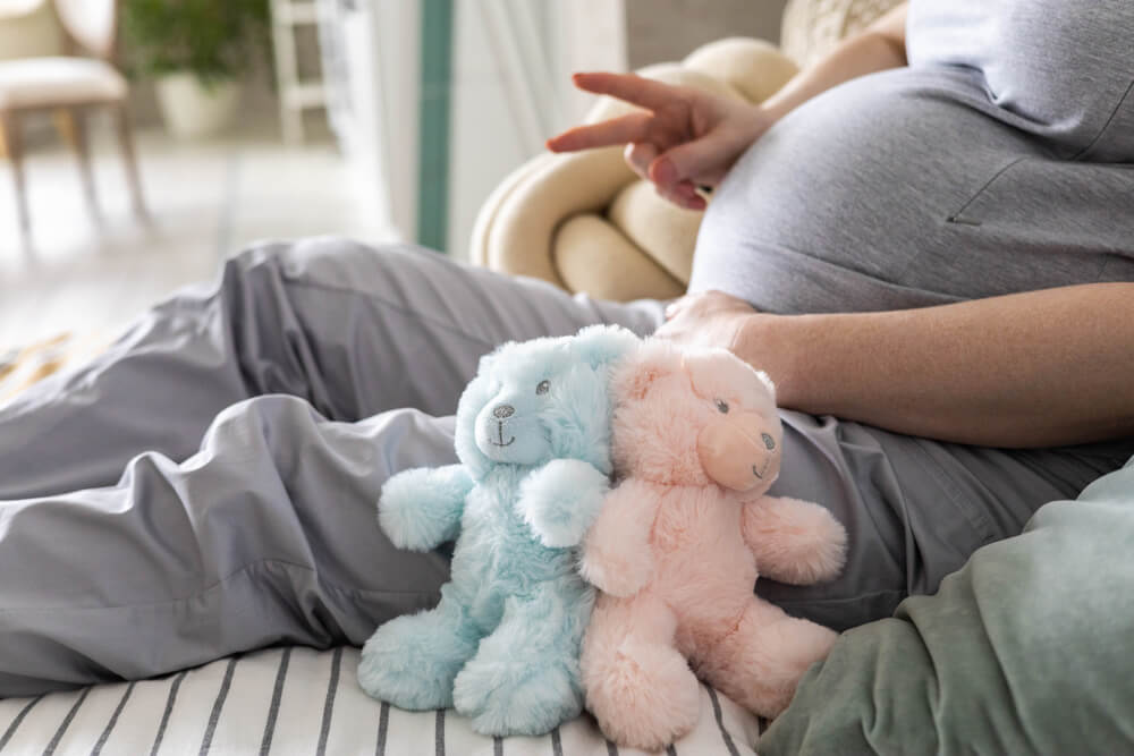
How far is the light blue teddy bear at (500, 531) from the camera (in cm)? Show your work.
Edge pixels: (541, 337), (482, 735)
Physical size ≈ 23.8 cm
Size in the image = sqrt((541 - 482)^2 + (735 - 337)^2) = 402 px
Focal length ≈ 1040 px
Distance from the camera = focal length * physical size / size in the image = 1040 * 23.8 / 402 = 61.6 cm
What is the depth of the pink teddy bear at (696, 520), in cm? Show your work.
Edge pixels: (702, 347), (653, 752)
Physical size ≈ 24.0 cm
Size in the image = sqrt((702 - 653)^2 + (752 - 347)^2) = 408 px
Distance from the camera = focal length * physical size / size in the image = 1040 * 24.0 / 408 = 61.2 cm
